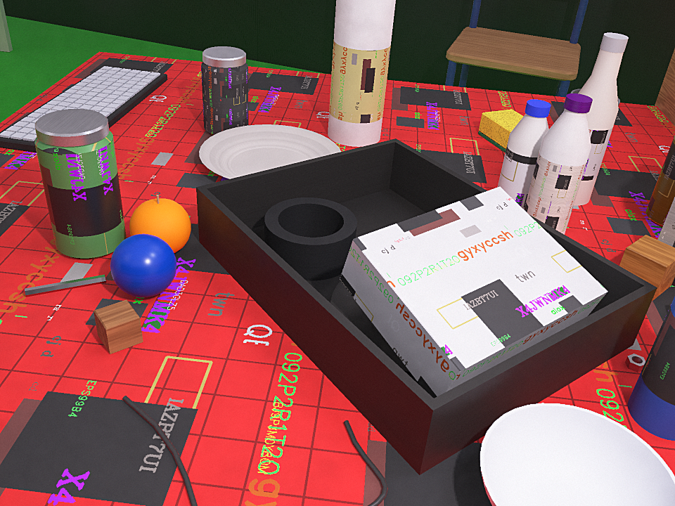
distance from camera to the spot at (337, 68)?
39.3 inches.

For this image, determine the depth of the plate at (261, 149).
39.7 inches.

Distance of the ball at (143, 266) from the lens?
25.6 inches.

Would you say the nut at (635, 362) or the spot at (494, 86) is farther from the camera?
The spot at (494, 86).

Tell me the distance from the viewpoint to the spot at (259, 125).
40.8 inches.

